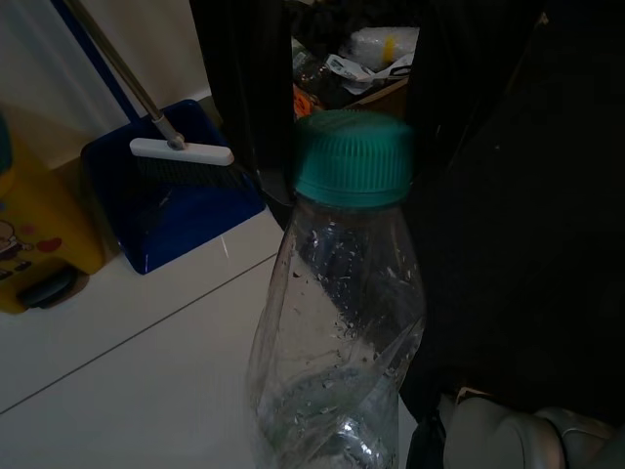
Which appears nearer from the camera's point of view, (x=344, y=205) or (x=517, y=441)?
(x=344, y=205)

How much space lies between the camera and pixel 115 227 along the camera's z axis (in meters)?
0.695

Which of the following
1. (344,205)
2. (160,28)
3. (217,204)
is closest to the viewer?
(344,205)

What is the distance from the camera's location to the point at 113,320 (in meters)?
0.663

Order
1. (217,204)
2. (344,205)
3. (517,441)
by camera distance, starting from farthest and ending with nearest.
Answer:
(217,204), (517,441), (344,205)

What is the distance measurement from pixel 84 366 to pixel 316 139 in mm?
693

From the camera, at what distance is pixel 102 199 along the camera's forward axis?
0.690 m

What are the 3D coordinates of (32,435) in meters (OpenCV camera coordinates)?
(-0.415, 0.286, 0.573)

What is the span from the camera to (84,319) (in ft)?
2.189

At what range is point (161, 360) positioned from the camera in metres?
0.625

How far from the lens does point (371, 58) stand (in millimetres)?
734

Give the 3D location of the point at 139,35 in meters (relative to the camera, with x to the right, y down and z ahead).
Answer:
(-0.243, -0.289, 0.539)

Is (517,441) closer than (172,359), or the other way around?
(517,441)

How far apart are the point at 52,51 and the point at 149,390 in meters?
0.536

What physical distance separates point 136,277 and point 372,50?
0.607 meters

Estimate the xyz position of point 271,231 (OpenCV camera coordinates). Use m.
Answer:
(-0.078, -0.021, 0.747)

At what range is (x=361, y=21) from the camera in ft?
2.403

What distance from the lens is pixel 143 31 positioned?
1.765ft

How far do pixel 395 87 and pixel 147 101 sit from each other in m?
0.414

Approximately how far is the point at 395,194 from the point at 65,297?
765 mm

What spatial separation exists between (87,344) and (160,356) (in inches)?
5.14

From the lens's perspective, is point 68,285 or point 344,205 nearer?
point 344,205

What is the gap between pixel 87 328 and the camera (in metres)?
0.657
